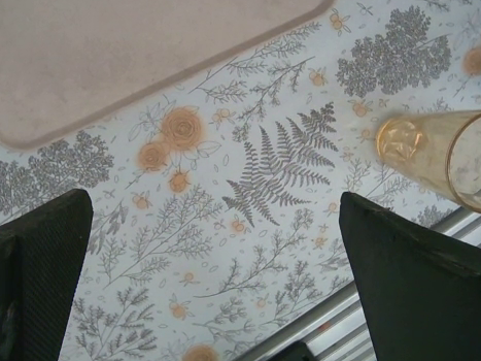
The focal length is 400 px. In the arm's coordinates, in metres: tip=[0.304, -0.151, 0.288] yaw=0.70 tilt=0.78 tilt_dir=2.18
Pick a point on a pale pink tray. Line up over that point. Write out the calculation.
Pale pink tray: pixel (68, 7)
Where the gripper would land: (193, 140)
Gap right in the image ≈ -0.122 m
Gap up in the image ≈ 0.133 m
Image right, in the arm's axes = (cos(yaw), sin(yaw)) = (cos(0.70), sin(0.70)) = (0.765, 0.644)
Image up, in the arm's axes = (-sin(yaw), cos(yaw)) = (-0.644, 0.765)
Move = gap right · image right + gap up · image up = -0.122 · (0.765, 0.644) + 0.133 · (-0.644, 0.765) = (-0.179, 0.023) m
New position = tip + move = (0.304, -0.151) + (-0.179, 0.023) = (0.125, -0.128) m
Length of the move = √((-0.179)² + 0.023²) = 0.180 m
Lined up before the move (within 0.02 m)? 0.180 ≥ 0.02, so no
